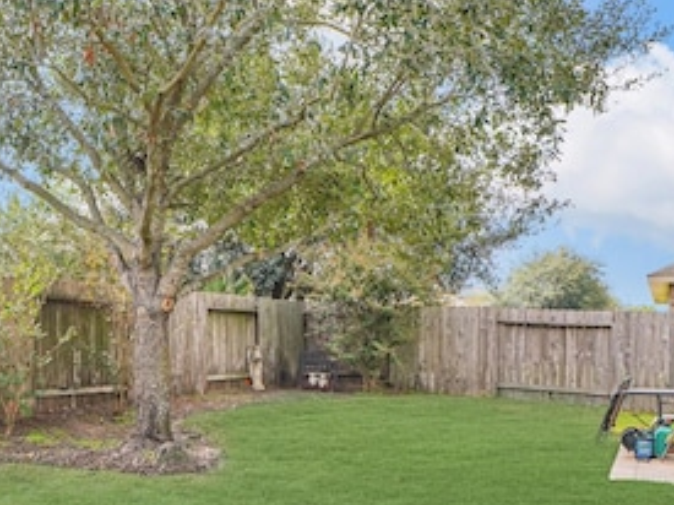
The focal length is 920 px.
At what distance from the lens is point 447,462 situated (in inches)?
305

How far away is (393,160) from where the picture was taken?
9.04 meters

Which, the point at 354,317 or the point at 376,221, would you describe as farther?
the point at 354,317

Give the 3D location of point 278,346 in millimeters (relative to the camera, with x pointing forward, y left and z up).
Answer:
(15473, 1010, -1606)

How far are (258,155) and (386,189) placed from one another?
1264 millimetres

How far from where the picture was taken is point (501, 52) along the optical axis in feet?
23.3

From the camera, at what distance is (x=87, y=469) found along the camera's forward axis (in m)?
6.95

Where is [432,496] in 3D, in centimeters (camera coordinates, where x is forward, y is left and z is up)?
(622, -64, -166)

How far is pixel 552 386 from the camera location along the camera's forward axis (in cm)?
1495

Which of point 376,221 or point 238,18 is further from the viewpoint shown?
point 376,221

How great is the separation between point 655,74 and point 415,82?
287 centimetres

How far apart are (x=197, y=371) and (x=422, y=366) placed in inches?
166

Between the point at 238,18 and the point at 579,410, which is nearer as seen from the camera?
the point at 238,18

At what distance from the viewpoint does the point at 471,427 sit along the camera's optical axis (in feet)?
33.9

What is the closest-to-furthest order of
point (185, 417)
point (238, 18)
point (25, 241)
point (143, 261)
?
point (238, 18) < point (143, 261) < point (185, 417) < point (25, 241)

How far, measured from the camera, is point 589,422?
1162 centimetres

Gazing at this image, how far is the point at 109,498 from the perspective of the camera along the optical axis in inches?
229

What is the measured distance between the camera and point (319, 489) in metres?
6.38

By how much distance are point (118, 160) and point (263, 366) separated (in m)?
7.40

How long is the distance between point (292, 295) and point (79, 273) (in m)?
8.29

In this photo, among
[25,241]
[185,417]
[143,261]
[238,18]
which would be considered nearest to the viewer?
[238,18]

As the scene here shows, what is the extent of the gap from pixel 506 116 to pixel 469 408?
18.4ft

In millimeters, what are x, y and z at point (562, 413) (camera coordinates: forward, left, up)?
(12744, -3000, -2195)
